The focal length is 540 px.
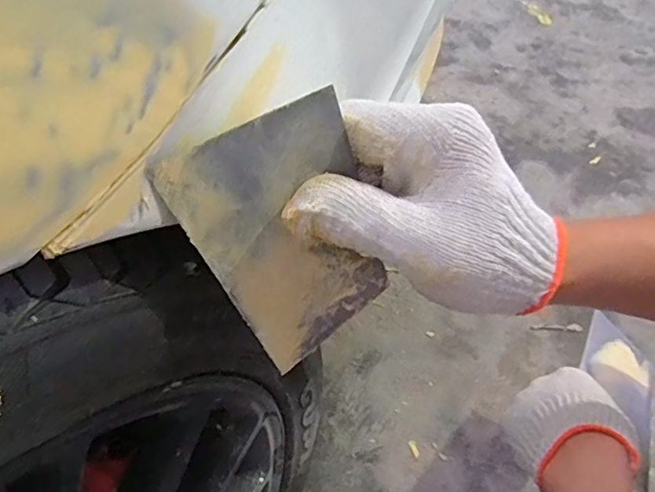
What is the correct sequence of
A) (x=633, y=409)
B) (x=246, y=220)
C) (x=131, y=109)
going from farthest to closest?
(x=633, y=409) → (x=246, y=220) → (x=131, y=109)

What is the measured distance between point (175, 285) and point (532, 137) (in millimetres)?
1090

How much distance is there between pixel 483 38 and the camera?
1.460 metres

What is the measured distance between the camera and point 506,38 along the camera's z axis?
4.793ft

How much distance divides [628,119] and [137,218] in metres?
1.324

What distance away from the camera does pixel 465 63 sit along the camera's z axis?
4.504ft

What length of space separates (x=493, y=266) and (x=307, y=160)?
8.8 centimetres

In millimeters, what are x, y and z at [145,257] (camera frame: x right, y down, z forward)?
(-70, 4, 206)

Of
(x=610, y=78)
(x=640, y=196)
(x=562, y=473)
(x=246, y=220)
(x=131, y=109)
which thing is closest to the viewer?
(x=131, y=109)

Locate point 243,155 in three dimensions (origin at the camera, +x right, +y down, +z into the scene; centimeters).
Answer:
(-3.0, -3.3, 19.2)

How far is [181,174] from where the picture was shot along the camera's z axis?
0.180 metres

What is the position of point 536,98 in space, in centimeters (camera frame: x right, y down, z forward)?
(49.5, -35.0, 127.1)

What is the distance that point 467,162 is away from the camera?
0.712ft

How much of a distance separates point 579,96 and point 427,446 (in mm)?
955

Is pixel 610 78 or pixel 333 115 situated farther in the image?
pixel 610 78

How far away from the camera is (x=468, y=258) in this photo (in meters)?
0.215

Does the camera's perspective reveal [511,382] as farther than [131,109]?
Yes

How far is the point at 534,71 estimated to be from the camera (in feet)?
4.390

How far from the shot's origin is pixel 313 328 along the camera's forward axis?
0.888 ft

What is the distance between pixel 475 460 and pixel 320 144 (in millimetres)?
641

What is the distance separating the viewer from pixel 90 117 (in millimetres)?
147

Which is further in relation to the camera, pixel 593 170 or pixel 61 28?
pixel 593 170

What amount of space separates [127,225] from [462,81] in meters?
1.251
